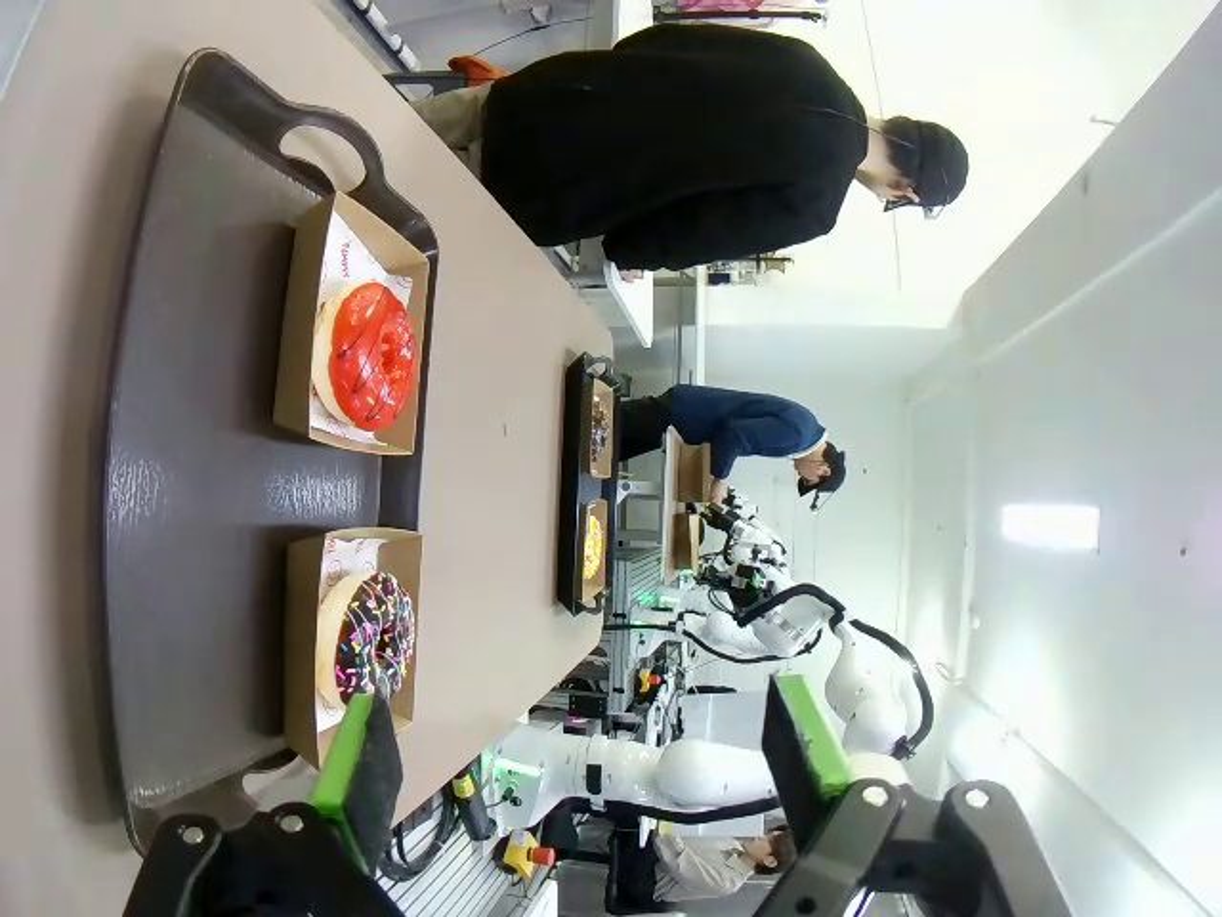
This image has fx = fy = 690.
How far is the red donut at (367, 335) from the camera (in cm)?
43.9
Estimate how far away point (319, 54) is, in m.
0.383
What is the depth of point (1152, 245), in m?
1.810
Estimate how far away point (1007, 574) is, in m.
3.252
